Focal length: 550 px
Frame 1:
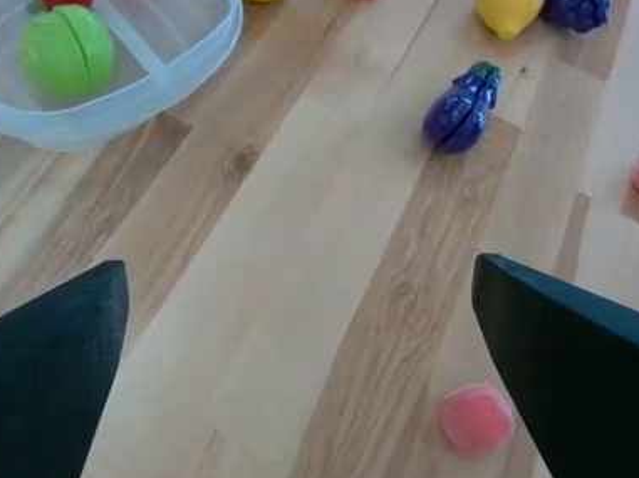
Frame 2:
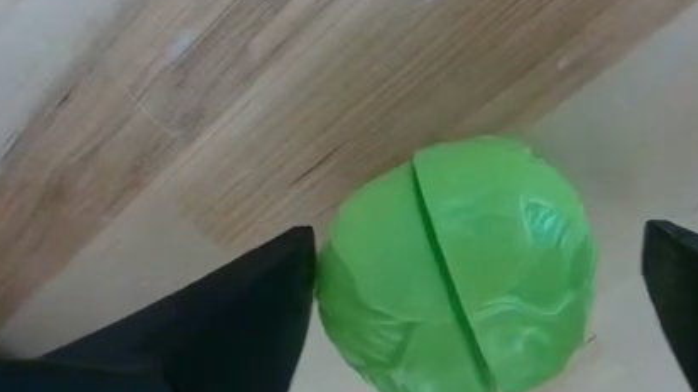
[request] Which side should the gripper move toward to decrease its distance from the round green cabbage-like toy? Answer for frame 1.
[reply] Left.
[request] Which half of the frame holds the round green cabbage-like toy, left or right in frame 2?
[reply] Right.
